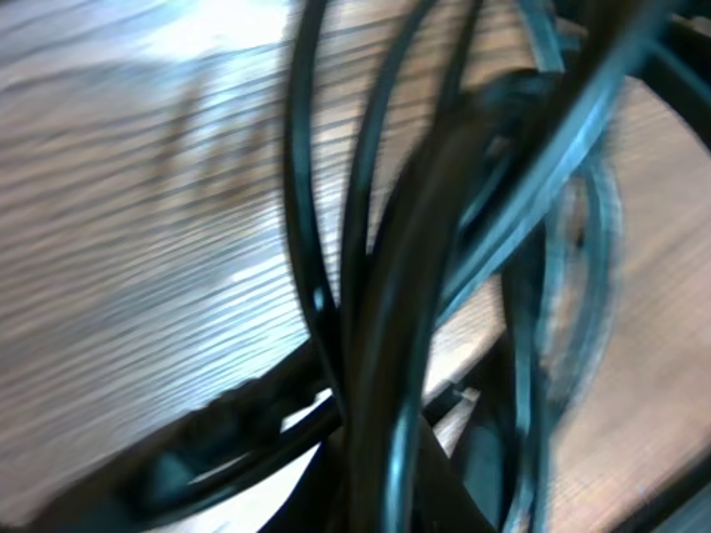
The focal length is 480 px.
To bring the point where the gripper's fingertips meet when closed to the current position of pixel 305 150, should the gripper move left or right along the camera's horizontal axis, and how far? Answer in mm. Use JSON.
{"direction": "left", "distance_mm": 23}

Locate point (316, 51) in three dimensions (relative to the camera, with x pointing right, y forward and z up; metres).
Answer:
(-0.013, 0.165, 0.074)

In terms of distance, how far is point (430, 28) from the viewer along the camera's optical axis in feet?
0.580

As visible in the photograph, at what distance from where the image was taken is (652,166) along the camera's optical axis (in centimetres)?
24.1

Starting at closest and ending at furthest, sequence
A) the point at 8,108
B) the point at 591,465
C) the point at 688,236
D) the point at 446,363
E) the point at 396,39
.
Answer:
the point at 8,108 < the point at 396,39 < the point at 446,363 < the point at 688,236 < the point at 591,465

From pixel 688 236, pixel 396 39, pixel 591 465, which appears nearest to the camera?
pixel 396 39

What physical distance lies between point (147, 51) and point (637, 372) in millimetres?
306

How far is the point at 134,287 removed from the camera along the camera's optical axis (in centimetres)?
16.8

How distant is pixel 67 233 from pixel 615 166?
235mm

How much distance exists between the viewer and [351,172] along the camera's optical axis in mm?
180

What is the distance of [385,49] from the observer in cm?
17.4

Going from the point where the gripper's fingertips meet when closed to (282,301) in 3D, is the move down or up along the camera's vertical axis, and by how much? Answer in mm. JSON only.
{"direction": "up", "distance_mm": 20}

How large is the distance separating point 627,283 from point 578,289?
0.039 m

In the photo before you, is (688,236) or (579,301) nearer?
(579,301)

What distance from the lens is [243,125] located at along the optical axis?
165 mm

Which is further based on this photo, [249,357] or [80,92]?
[249,357]

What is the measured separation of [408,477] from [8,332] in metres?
0.149

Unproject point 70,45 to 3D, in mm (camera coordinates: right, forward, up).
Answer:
(-81, 143, 63)

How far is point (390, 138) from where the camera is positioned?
187mm

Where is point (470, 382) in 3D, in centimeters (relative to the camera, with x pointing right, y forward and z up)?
(5.6, 23.2, -5.7)

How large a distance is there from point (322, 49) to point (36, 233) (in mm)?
108

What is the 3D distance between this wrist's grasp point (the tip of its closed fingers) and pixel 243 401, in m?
0.108

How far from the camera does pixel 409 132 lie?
0.189 m

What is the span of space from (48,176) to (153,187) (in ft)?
0.094

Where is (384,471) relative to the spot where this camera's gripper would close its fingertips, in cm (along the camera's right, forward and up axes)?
(-0.2, -3.1, 0.6)

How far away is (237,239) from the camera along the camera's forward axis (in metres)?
0.175

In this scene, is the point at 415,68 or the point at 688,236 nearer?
the point at 415,68
